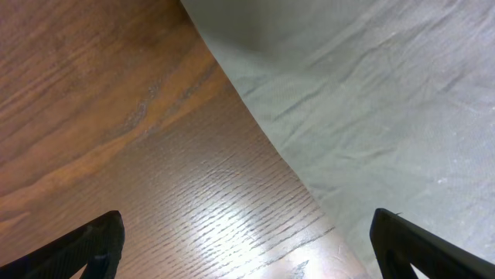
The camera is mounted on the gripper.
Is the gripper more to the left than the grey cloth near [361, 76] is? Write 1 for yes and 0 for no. 1
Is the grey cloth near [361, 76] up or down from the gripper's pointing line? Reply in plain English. For pointing at the grey cloth near [361, 76], the required vertical shift in the tool frame is up.
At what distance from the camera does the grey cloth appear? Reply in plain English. The depth at the grey cloth is 0.192 m.
